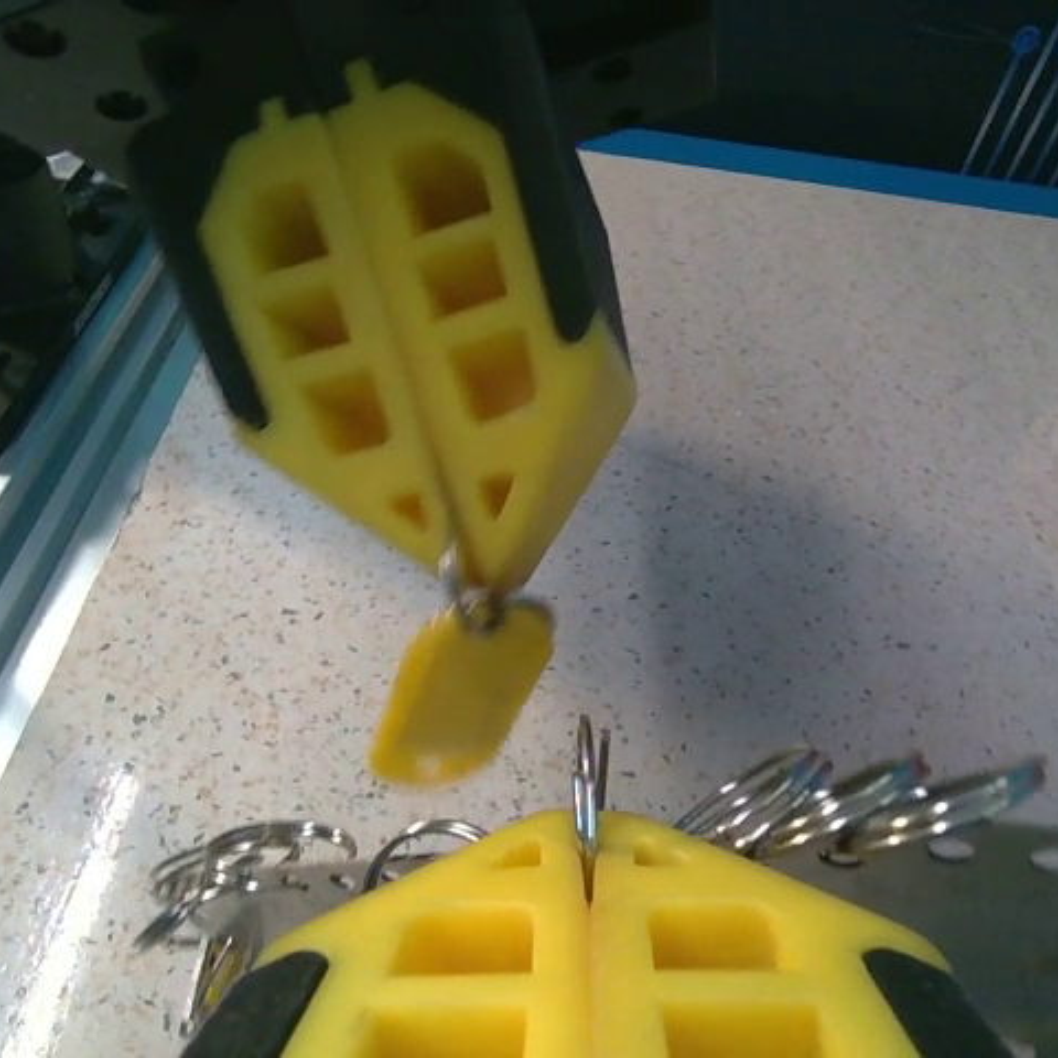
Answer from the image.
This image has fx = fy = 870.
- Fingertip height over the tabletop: 16.1 cm
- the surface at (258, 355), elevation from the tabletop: 18.2 cm
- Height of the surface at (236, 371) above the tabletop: 17.9 cm
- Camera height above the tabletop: 25.2 cm
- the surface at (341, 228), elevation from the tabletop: 19.7 cm
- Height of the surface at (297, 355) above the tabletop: 18.1 cm
